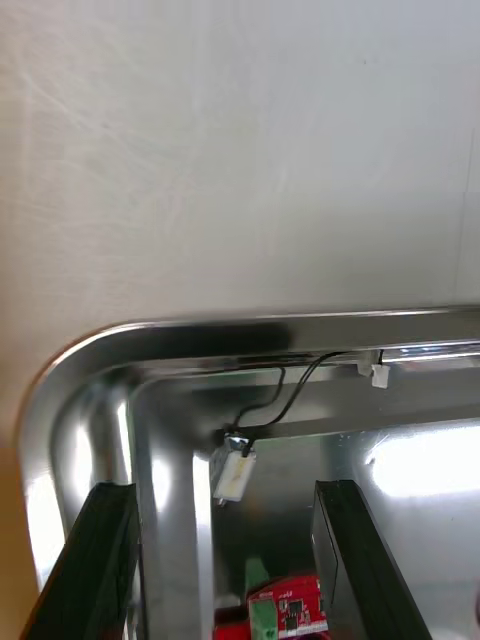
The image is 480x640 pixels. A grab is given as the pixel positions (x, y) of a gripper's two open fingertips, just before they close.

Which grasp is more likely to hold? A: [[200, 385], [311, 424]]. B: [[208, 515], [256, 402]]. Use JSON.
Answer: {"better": "B", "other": "misses"}

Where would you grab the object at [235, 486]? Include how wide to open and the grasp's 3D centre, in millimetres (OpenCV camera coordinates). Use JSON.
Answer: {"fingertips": [[191, 451], [270, 470]], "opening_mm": 33, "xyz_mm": [0, 59, 153]}

